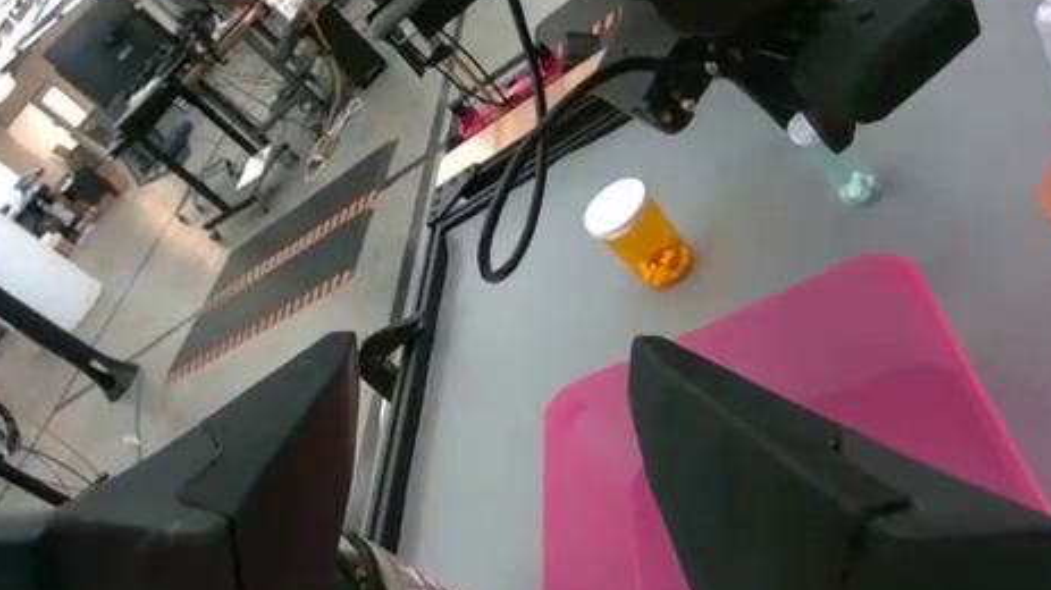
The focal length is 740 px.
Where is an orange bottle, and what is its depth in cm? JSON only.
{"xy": [641, 239], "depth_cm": 46.3}
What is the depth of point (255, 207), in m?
4.610
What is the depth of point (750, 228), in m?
0.461
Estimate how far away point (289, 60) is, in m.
4.601
